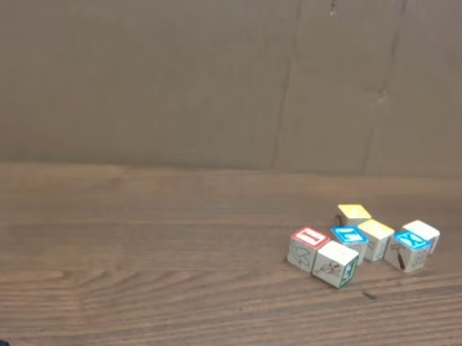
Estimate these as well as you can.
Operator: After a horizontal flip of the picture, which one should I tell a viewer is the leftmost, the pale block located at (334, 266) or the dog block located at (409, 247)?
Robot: the dog block
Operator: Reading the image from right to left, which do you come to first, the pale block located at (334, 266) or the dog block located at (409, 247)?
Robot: the dog block
